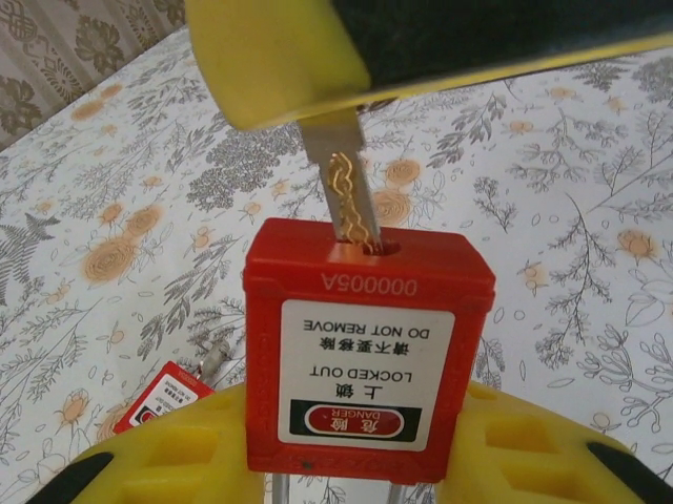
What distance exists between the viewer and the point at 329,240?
0.07 meters

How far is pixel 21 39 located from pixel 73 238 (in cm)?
31.2

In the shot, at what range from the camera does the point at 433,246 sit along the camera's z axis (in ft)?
0.23

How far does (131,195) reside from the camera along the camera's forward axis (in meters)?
0.37

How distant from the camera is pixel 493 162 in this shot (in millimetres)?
316

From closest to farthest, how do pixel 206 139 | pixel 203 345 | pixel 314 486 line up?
pixel 314 486, pixel 203 345, pixel 206 139

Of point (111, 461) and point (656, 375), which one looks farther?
point (656, 375)

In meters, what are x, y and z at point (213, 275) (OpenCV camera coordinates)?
(-0.091, 0.017, 0.295)

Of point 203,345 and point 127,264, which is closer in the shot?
point 203,345

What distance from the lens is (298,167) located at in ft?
1.16

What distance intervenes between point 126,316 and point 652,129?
41.1cm

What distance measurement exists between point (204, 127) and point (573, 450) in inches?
16.81

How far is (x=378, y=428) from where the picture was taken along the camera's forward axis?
0.235ft

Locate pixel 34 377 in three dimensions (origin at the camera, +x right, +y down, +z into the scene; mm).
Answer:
(-203, 83, 269)

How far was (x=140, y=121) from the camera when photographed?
0.45 meters

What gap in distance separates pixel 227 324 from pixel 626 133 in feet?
1.07

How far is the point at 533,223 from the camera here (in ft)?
0.90

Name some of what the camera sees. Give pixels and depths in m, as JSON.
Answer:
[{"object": "red padlock", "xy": [368, 348], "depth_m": 0.066}, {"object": "key", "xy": [352, 201], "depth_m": 0.065}]
